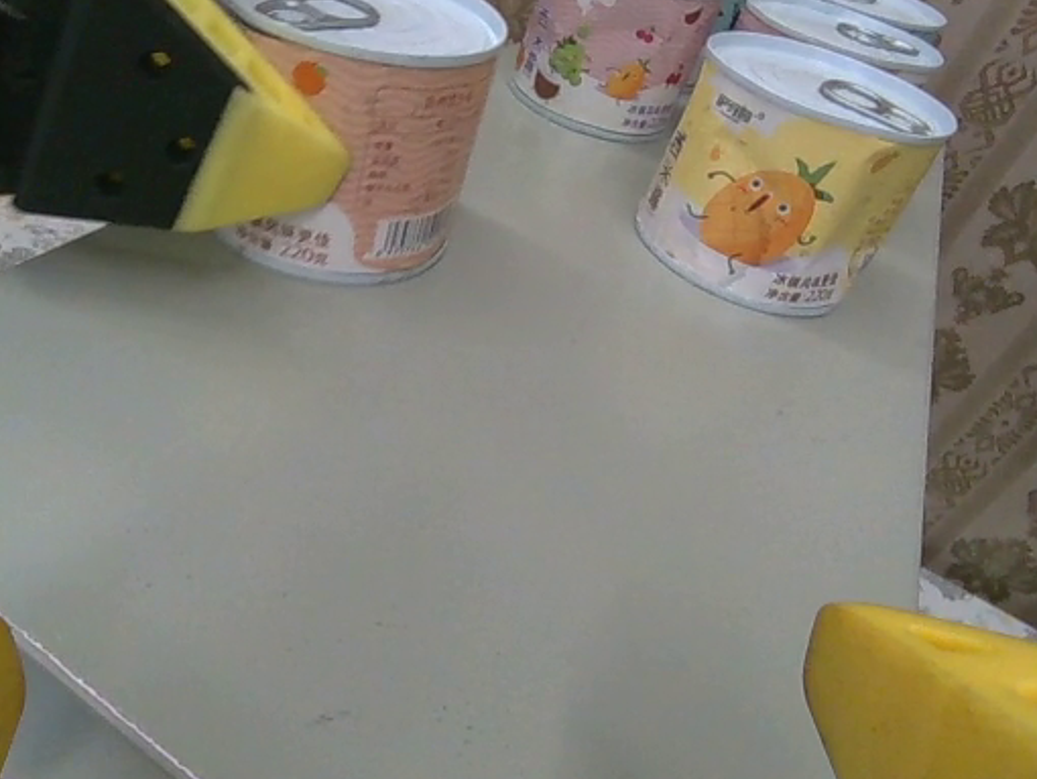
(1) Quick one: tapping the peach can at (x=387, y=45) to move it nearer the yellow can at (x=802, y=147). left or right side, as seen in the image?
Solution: left
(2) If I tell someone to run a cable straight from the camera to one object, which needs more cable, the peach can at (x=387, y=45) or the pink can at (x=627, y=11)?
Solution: the pink can
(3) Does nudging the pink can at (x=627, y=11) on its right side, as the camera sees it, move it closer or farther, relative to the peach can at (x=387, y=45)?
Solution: closer
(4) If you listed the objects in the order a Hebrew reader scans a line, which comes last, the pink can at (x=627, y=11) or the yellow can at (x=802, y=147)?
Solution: the pink can
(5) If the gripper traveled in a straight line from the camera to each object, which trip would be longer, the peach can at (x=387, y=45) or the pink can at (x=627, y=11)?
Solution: the pink can
